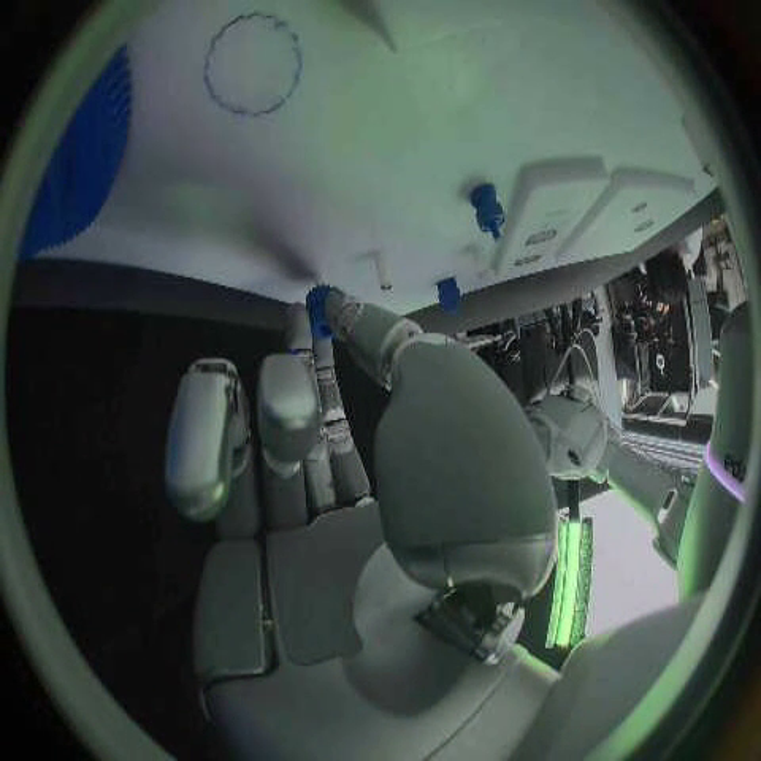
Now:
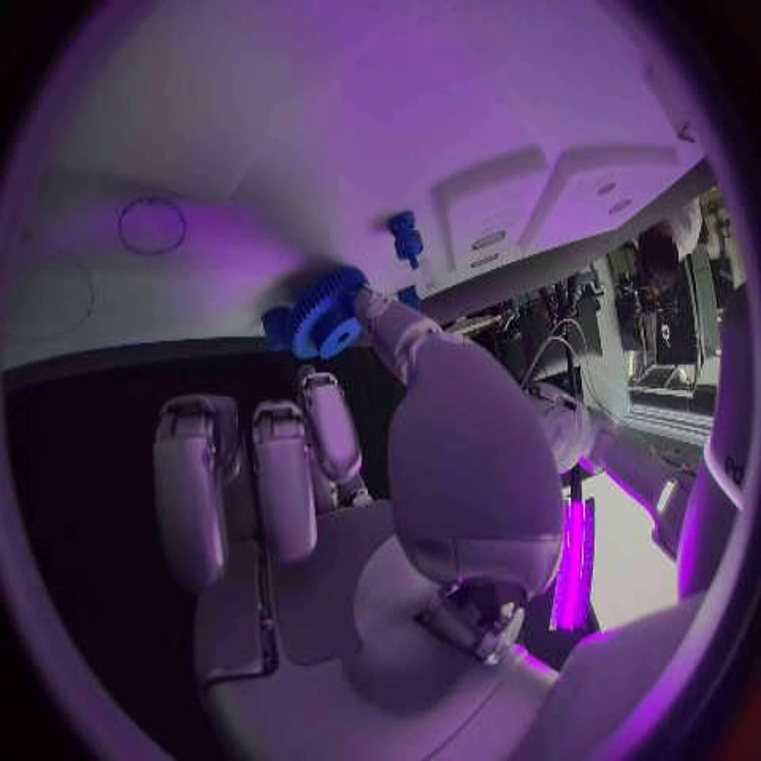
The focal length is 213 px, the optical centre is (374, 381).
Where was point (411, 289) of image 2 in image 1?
[451, 280]
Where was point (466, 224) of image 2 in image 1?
[533, 214]
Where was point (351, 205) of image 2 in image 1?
[456, 157]
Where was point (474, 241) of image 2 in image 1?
[530, 235]
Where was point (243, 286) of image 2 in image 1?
[307, 219]
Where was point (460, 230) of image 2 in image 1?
[526, 219]
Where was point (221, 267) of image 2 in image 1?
[299, 176]
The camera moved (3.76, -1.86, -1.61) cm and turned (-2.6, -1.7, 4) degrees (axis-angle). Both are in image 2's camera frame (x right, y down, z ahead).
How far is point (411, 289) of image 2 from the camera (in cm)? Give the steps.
In image 1: (451, 280)
Lens distortion: too large to triangulate
Depth ≈ 18.9 cm
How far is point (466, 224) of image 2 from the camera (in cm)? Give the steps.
In image 1: (533, 214)
Lens distortion: too large to triangulate
Depth ≈ 9.7 cm
